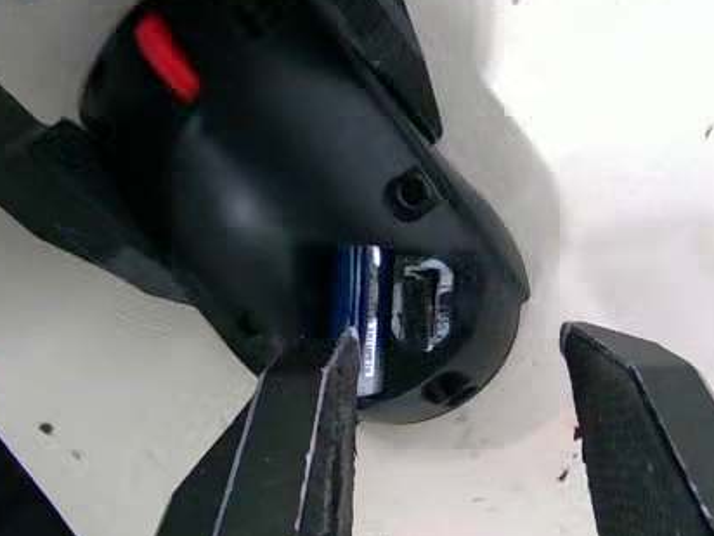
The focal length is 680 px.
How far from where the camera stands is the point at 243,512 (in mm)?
62

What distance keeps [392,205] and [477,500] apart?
0.08 m

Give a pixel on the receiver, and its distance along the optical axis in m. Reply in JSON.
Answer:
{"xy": [420, 302], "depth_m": 0.134}

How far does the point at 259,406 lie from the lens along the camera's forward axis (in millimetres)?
73

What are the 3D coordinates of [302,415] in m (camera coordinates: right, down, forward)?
(-0.006, 0.015, 0.071)

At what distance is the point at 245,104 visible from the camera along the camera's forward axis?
0.13m

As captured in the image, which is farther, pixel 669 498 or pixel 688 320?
pixel 688 320

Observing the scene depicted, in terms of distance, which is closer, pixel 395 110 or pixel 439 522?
pixel 395 110

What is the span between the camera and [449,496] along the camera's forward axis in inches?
6.73

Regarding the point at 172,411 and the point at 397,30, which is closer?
the point at 397,30

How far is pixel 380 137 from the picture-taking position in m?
0.13

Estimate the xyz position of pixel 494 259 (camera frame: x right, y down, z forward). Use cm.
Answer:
(2.7, -0.2, 13.1)

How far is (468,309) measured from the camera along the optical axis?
0.13 meters

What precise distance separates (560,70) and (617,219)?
36 millimetres

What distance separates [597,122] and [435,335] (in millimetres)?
61

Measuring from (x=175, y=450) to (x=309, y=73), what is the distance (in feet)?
0.36

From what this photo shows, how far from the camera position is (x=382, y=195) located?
0.429ft

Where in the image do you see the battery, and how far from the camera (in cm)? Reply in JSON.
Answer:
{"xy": [364, 311], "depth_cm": 13.4}

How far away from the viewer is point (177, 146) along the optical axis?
0.445 ft
